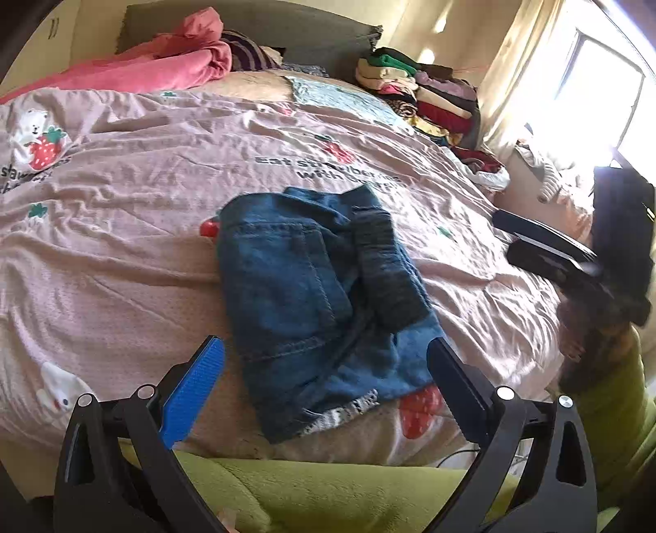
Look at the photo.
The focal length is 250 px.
how far away is the folded denim pants at <316, 299> from the camera in this shot 16.6 cm
ok so point <375, 116> and point <331, 436>, which one is further away from the camera in this shot Point <375, 116>
Estimate the distance from the camera to the pink strawberry-print bedspread at <123, 246>. 17.6 cm
does point <358, 74> sit further than 70 cm away from the lens
Answer yes or no. Yes
